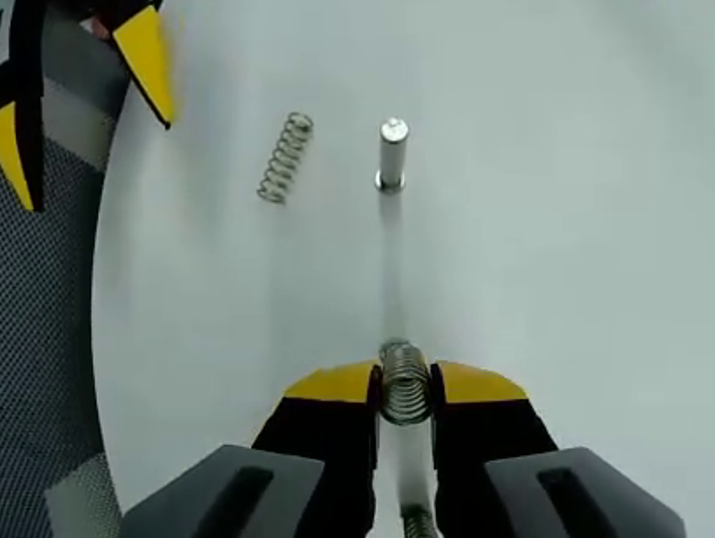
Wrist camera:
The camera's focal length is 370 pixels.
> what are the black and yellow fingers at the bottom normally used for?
gripping and picking things up
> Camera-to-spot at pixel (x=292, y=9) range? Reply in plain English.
Looks like 228 mm.
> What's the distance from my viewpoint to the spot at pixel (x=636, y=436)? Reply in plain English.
Depth: 167 mm.
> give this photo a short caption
robot gripper working with small metal parts on a white table
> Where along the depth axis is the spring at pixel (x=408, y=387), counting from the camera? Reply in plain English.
Roughly 119 mm.
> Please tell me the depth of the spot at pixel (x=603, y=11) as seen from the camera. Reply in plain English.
Looks like 221 mm.
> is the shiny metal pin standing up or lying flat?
standing upright
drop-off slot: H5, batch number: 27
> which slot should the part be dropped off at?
H5
